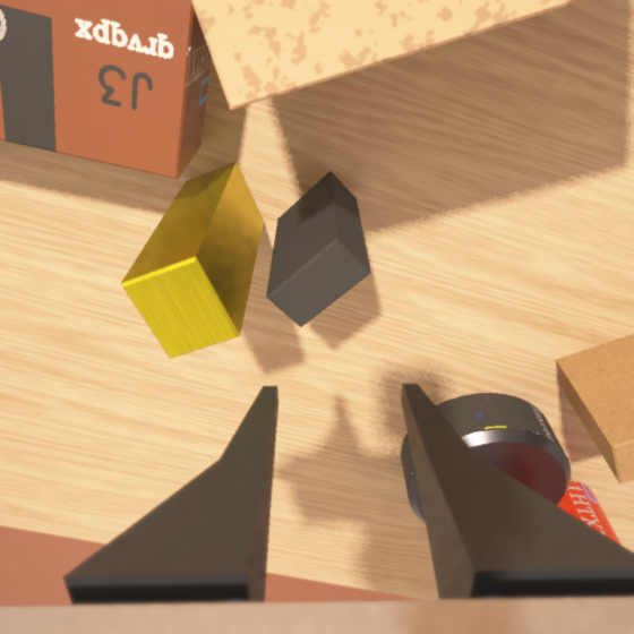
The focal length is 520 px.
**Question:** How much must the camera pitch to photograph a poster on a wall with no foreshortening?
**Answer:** 57 degrees

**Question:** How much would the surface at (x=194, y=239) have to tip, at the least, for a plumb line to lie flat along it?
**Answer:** 0 degrees

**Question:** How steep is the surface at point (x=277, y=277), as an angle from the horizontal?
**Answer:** 90 degrees

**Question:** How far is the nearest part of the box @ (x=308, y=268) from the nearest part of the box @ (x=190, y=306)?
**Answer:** 0.6 cm

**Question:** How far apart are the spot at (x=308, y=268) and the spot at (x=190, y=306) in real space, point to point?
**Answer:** 3.9 cm

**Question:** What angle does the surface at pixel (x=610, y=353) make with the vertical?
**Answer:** 0 degrees

